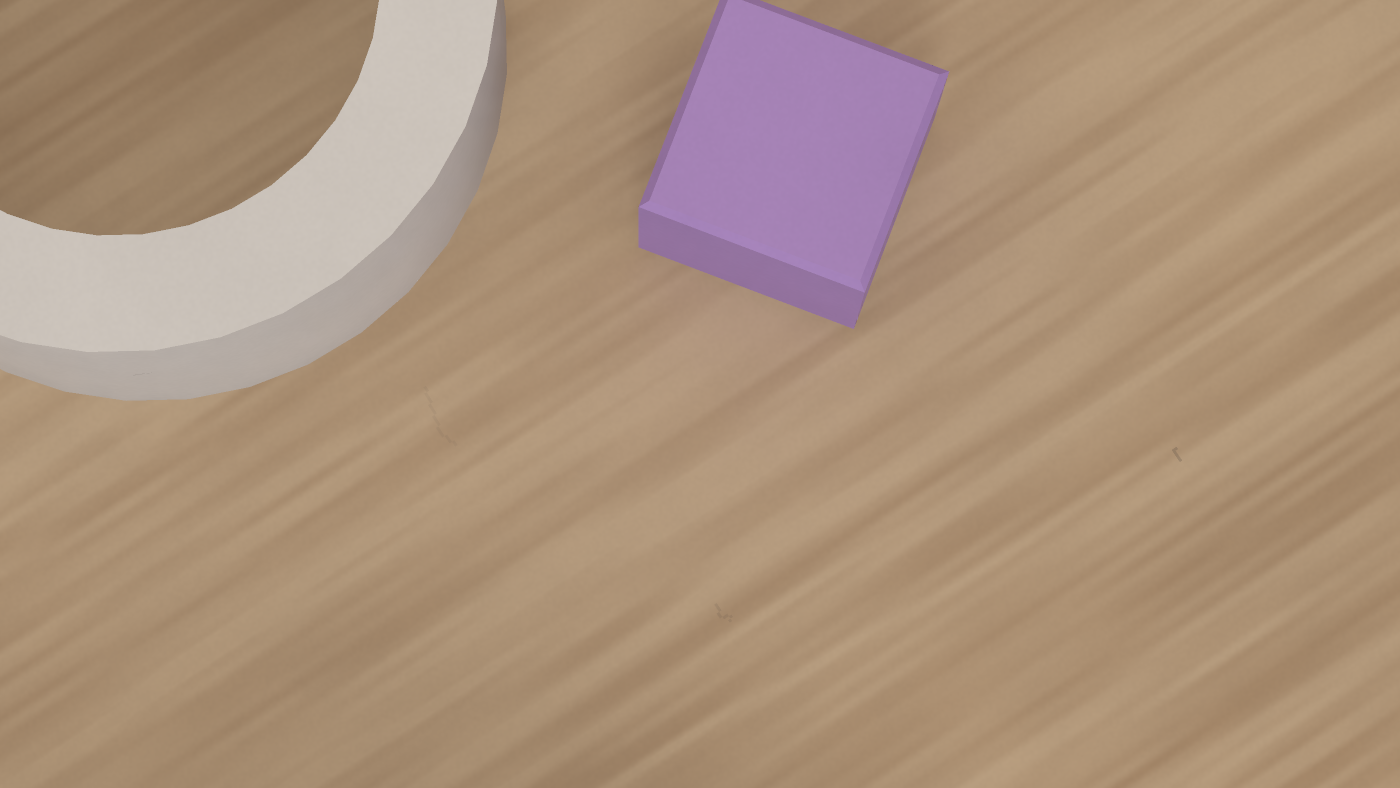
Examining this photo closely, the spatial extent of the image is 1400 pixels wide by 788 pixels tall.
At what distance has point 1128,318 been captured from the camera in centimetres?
68.0

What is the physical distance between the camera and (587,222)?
0.68 meters

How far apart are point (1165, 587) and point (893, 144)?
83 mm

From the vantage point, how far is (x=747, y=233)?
64.5cm

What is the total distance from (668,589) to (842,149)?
0.247 ft

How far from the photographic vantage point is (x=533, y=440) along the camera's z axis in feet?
2.22

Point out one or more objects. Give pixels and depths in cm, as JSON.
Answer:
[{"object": "block", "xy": [789, 158], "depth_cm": 64.7}]

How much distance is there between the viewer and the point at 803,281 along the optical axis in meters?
0.66

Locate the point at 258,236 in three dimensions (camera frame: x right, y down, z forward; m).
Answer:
(-0.063, -0.023, 0.632)

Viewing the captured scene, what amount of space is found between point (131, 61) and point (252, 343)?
6.4cm

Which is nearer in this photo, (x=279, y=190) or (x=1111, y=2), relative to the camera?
(x=279, y=190)

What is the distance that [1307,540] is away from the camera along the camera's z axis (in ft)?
2.22

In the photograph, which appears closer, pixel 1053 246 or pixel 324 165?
pixel 324 165

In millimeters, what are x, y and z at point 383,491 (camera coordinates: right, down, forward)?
(-49, 15, 675)

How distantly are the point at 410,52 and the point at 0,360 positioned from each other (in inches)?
3.23

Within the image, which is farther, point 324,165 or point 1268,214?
point 1268,214

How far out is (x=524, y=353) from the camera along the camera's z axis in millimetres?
678

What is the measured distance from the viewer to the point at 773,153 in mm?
647
